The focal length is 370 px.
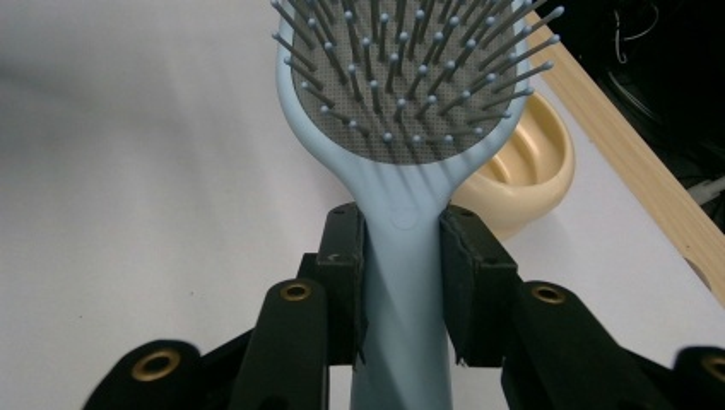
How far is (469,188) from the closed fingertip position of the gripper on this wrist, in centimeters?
8.7

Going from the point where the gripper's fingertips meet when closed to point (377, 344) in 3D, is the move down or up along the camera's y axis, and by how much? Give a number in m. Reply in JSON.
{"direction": "down", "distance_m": 0.023}

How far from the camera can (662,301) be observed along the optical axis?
0.965ft

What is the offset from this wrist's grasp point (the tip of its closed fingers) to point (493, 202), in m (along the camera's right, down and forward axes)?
(0.058, -0.010, 0.076)

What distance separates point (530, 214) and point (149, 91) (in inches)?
11.07

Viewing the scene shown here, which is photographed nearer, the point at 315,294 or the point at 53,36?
the point at 315,294

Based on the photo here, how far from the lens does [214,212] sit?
25.2 centimetres

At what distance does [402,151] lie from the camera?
3.56 inches

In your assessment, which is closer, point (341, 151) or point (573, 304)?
point (573, 304)

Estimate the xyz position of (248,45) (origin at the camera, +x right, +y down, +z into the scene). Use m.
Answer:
(-0.098, -0.141, 0.322)

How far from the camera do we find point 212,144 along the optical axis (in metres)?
0.274

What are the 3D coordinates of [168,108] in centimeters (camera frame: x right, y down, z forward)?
(-14.6, -7.4, 27.9)

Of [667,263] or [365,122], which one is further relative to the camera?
[667,263]

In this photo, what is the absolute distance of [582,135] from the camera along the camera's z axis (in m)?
0.356

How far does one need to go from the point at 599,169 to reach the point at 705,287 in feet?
0.414

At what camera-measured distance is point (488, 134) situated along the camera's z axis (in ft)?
0.300

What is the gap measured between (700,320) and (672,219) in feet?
0.342

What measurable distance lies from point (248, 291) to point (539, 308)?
20.1cm

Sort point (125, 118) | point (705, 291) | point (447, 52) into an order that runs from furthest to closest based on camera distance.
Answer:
point (705, 291)
point (125, 118)
point (447, 52)

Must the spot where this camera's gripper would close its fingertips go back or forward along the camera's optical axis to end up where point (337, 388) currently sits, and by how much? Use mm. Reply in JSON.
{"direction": "forward", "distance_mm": 107}

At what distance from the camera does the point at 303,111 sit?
0.299 ft

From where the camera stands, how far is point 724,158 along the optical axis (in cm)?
139.9

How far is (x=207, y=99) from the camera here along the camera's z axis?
0.290 m

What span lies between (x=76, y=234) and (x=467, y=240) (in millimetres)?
249

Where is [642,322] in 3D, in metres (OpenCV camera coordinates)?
(0.216, 0.089, 0.282)

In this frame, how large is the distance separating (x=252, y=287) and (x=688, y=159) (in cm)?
172.6

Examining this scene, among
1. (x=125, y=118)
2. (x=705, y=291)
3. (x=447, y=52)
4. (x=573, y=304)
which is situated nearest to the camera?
(x=573, y=304)
